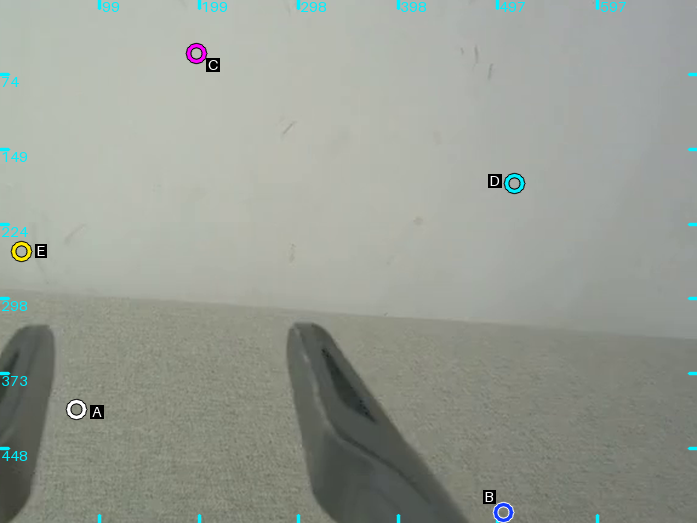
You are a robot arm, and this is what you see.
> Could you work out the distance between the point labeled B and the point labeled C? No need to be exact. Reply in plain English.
The distance from the point labeled B to the point labeled C is 16 in.
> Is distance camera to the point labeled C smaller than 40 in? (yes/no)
Yes
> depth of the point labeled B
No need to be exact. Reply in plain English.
The camera is separated from the point labeled B by 12 in.
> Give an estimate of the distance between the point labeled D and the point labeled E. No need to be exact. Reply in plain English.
A string stretched from the point labeled D to the point labeled E would measure 20 in.
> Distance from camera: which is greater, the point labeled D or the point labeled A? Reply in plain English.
Of the point labeled D and the point labeled A, the one sitting further away is the point labeled D.
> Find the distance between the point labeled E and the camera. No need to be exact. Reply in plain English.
The distance from the camera to the point labeled E is 21 in.
